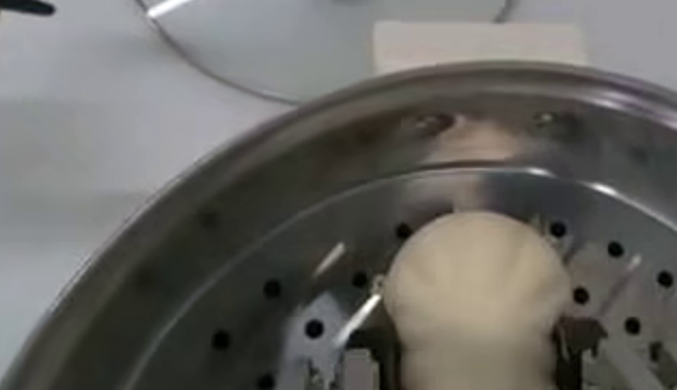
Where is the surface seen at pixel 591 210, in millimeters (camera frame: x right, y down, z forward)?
(99, 6, 268)

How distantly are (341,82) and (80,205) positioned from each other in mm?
170

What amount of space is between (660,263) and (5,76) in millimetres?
400

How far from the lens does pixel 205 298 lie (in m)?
0.249

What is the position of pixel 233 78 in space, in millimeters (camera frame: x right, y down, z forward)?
(-64, -73, 461)

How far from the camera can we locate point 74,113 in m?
0.462

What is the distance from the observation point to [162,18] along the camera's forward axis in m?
0.477

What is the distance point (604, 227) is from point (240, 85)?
264 mm

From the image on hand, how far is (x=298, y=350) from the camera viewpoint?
261mm

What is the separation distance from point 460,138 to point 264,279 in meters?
0.086

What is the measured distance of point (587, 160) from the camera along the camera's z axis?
9.99 inches

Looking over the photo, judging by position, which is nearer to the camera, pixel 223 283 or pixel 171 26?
pixel 223 283

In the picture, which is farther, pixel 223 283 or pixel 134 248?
pixel 223 283

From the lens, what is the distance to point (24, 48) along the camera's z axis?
47.7 cm

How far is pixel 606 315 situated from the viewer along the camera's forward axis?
0.858 ft

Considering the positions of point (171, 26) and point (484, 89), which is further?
point (171, 26)

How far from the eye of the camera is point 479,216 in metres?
0.235
